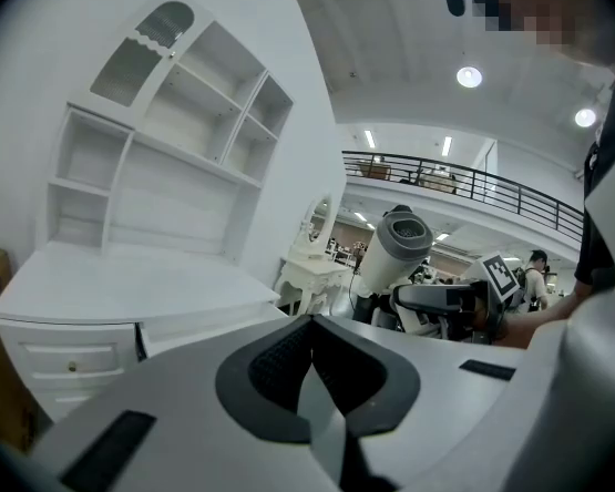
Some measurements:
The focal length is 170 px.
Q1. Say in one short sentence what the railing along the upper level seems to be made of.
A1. The railing seems to be made of metal.

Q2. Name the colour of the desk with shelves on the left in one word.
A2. White

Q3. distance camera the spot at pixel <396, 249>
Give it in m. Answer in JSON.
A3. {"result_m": 0.179}

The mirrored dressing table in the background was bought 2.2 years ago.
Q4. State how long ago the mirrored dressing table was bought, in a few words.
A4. 2.2 years ago

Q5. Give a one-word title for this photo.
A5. Workshop

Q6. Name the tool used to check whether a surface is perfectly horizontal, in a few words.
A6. A spirit level

